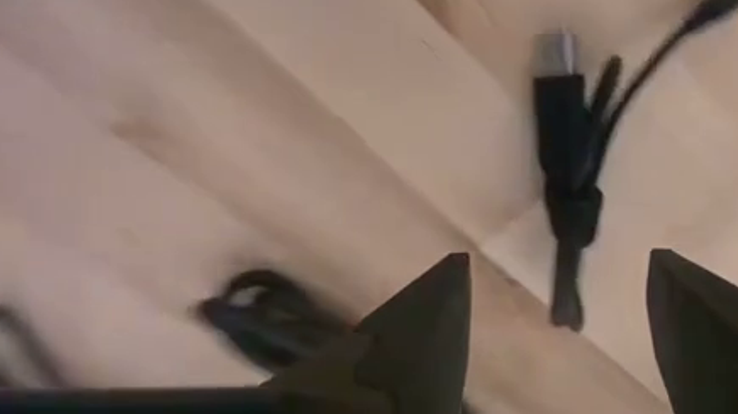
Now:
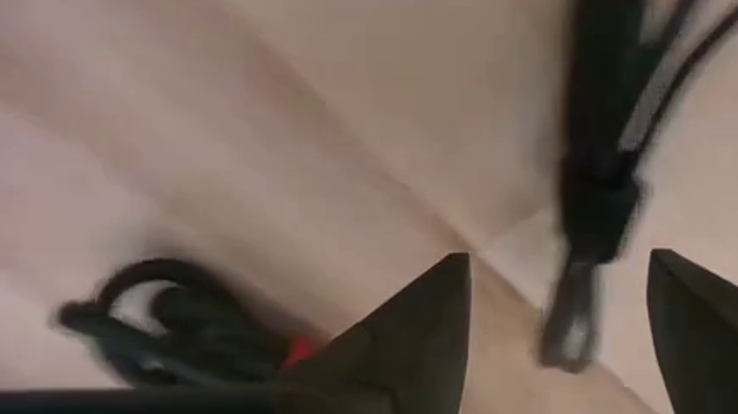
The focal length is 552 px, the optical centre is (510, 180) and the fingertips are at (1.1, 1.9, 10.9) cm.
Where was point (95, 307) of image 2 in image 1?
[218, 303]
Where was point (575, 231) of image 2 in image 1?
[560, 230]
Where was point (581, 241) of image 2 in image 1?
[565, 236]
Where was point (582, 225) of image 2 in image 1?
[565, 225]
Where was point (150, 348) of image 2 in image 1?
[258, 331]
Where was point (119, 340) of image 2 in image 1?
[240, 325]
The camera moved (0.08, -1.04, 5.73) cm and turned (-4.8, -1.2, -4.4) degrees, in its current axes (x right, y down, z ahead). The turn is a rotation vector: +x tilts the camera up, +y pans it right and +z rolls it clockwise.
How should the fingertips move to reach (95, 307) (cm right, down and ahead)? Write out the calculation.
Match in image 1: (218, 303)
Lens distortion: small
With the camera's turn undone = (218, 303) rotated by (4.8, 1.2, 4.4) degrees = (230, 233)
Disparity in x = 230 - 95 = 135 px
Pixels from centre = 230 - 510 = -280 px
Depth = (focal length * move right - pixels from centre * move ahead) / disparity = (552 * 0.08 - (-280) * 5.73) / 135 = (44.16 - (-1604.4)) / 135 = 1648.56 / 135 = 12.2 cm
Right of the camera = (x - centre x) * depth / focal length = (95 - 510) * 12.2 / 552 = -9.2 cm
Down from the camera = (y - centre y) * depth / focal length = (307 - 180) * 12.2 / 552 = 2.8 cm
From the fingertips = (right, down, depth) - fingertips = (-9.2, 2.8, 12.2) - (1.1, 1.9, 10.9) = (-10.3, 0.9, 1.3) cm
If I closed now, would that point be between the fingertips? no
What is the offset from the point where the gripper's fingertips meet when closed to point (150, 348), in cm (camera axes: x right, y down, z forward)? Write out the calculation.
Match in image 1: (258, 331)
Lens distortion: small
With the camera's turn undone = (258, 331) rotated by (4.8, 1.2, 4.4) degrees = (267, 263)
Disparity in x = 267 - 150 = 117 px
Pixels from centre = 267 - 510 = -243 px
Depth = (focal length * move right - pixels from centre * move ahead) / disparity = (552 * 0.08 - (-243) * 5.73) / 117 = (44.16 - (-1392.39)) / 117 = 1436.55 / 117 = 12.3 cm
Right of the camera ~ -8.2 cm
Down from the camera ~ 3.8 cm
From the fingertips = (right, down, depth) - fingertips = (-8.2, 3.8, 12.3) - (1.1, 1.9, 10.9) = (-9.3, 1.9, 1.4) cm
If I closed now, would that point be between the fingertips? no
